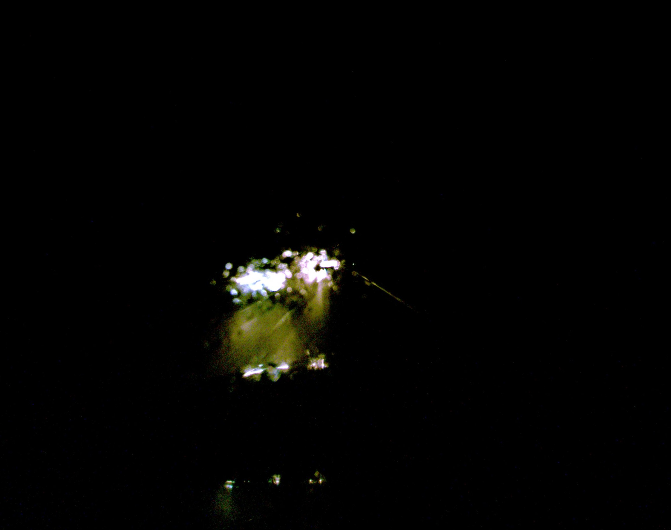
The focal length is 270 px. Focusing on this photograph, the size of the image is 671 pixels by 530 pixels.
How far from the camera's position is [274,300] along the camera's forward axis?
11949mm

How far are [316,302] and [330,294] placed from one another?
2335mm

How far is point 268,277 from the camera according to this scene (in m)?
12.0

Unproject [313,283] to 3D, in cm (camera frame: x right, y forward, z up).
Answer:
(-148, 1785, -122)

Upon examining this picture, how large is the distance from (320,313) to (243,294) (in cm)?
553

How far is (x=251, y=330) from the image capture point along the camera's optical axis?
604 centimetres

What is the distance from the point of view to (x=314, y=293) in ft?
39.3

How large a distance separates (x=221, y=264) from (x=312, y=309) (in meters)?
38.4

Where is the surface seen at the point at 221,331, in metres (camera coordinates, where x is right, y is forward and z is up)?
(-2.51, 5.89, -1.44)

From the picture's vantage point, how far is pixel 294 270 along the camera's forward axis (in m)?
12.1

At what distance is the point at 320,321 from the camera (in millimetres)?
6873

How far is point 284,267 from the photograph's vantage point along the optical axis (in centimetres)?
1208

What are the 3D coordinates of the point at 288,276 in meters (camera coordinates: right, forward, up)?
(-2.16, 12.29, -0.55)

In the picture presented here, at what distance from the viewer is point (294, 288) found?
39.8 ft

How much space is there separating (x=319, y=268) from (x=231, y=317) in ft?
108

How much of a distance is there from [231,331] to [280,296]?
5.89 meters

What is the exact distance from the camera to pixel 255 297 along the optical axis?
38.6ft

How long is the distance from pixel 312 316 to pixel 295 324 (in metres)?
0.76
